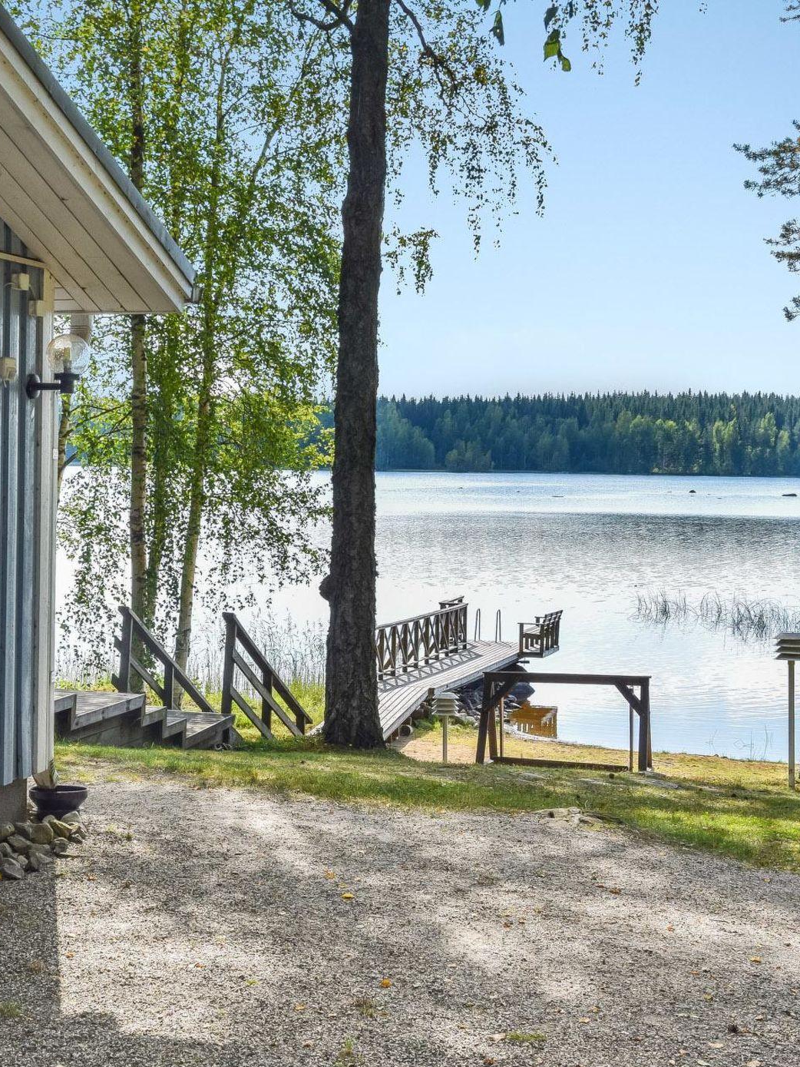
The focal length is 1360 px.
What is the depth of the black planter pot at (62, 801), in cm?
753.1
